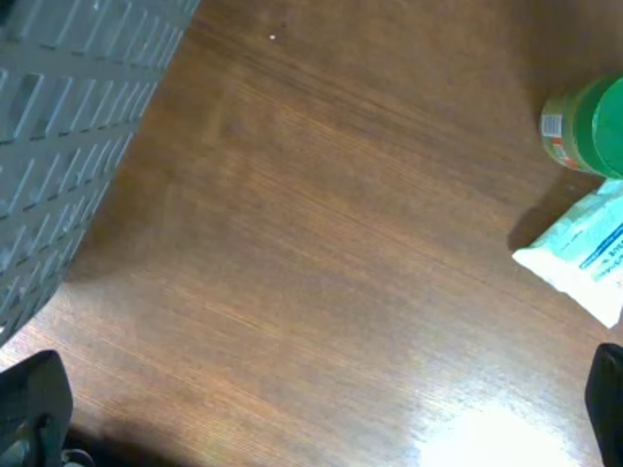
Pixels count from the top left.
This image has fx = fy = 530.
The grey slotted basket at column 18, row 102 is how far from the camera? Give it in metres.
0.181

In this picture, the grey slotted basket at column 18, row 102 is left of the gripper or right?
left

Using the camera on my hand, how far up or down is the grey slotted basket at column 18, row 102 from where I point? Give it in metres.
0.020 up

